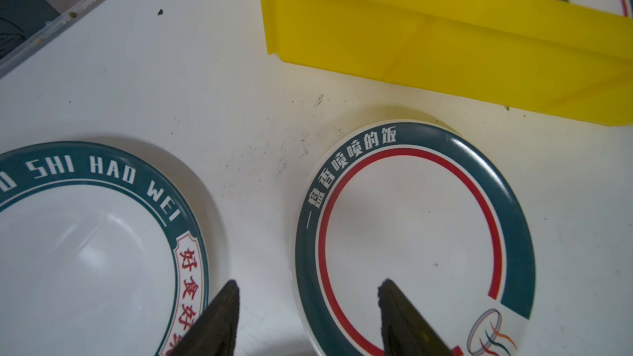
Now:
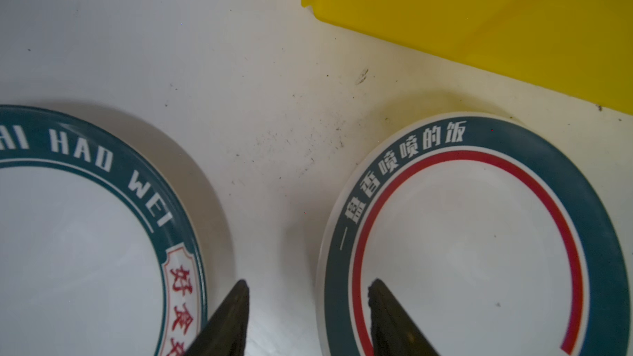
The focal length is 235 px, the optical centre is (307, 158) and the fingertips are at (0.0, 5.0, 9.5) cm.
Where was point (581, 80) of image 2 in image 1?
[482, 89]
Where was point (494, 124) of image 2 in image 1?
[417, 127]
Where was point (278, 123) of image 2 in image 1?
[256, 140]
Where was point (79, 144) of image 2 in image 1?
[111, 165]
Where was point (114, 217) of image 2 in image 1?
[135, 217]
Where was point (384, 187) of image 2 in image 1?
[339, 179]
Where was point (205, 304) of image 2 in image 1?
[207, 275]
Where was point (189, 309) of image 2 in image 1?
[195, 280]
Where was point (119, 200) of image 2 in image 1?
[140, 204]
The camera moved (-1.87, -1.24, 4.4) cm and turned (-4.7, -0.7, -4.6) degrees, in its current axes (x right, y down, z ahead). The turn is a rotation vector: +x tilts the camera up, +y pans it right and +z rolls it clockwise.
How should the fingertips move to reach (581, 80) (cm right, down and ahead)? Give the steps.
Same point in image 1: (482, 89)
Lens distortion: small
With the camera's turn undone = (482, 89) rotated by (4.7, 0.7, 4.6) degrees = (497, 82)
Shift in x = 497 - 581 = -84 px
Pixels from centre = 497 - 307 = 190 px
Depth = (focal length × move right - pixels from centre × move ahead) / shift = (235 × (-1.87) - 190 × 4.4) / (-84) = (-439.45 - 836) / (-84) = -1275.45 / (-84) = 15.2 cm
Right of the camera ≈ 17.7 cm
Down from the camera ≈ -4.7 cm
From the fingertips = (right, down, depth) - fingertips = (17.7, -4.7, 15.2) - (0.0, 5.0, 9.5) = (17.7, -9.7, 5.7) cm
If I closed now, would that point be between the fingertips? no
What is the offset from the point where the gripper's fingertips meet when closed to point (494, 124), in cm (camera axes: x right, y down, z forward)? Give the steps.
Same point in image 1: (417, 127)
Lens distortion: small
With the camera's turn undone = (417, 127) rotated by (4.7, 0.7, 4.6) degrees = (425, 116)
Shift in x = 425 - 494 = -69 px
Pixels from centre = 425 - 307 = 118 px
Depth = (focal length × move right - pixels from centre × move ahead) / shift = (235 × (-1.87) - 118 × 4.4) / (-69) = (-439.45 - 519.2) / (-69) = -958.65 / (-69) = 13.9 cm
Right of the camera ≈ 11.1 cm
Down from the camera ≈ -1.8 cm
From the fingertips = (right, down, depth) - fingertips = (11.1, -1.8, 13.9) - (0.0, 5.0, 9.5) = (11.1, -6.8, 4.4) cm
If I closed now, would that point be between the fingertips? no
